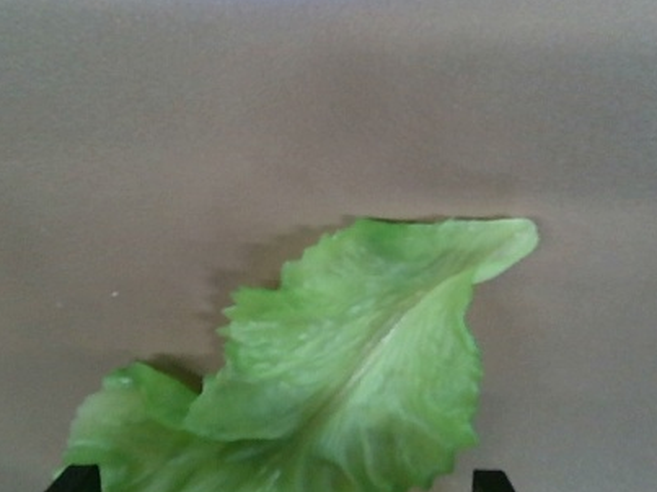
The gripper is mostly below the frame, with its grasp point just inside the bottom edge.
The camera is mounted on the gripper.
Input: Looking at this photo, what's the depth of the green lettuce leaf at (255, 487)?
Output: 0.160 m.
